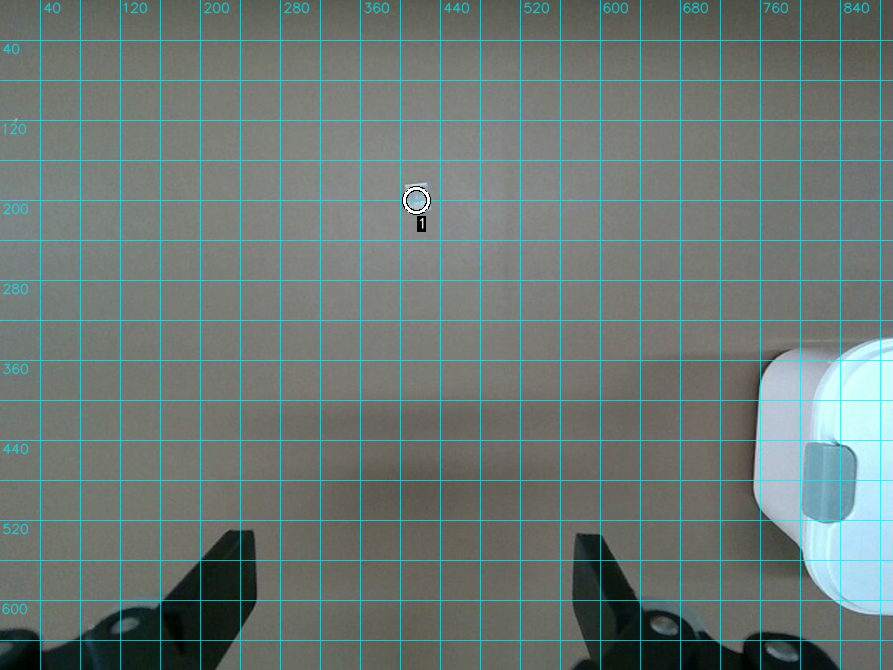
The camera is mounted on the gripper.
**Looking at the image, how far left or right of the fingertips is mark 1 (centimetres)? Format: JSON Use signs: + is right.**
{"right_cm": -2.6}

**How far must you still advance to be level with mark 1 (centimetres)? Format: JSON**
{"estimate_cm": 41.4}

